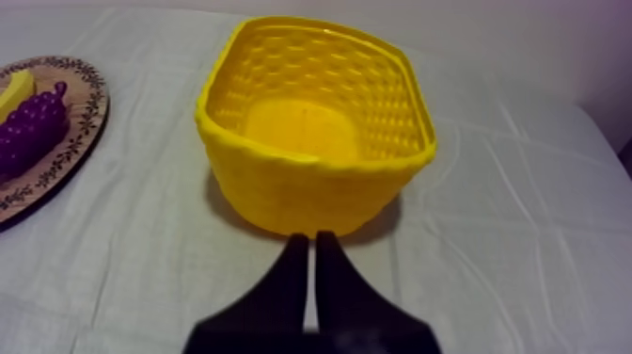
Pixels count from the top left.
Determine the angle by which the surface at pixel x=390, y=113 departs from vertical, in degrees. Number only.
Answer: 17
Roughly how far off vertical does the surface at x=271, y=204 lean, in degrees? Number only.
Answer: 8
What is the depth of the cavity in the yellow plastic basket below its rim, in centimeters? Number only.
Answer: 10.4
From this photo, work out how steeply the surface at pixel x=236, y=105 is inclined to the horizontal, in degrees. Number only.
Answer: 77
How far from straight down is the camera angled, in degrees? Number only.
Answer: 43
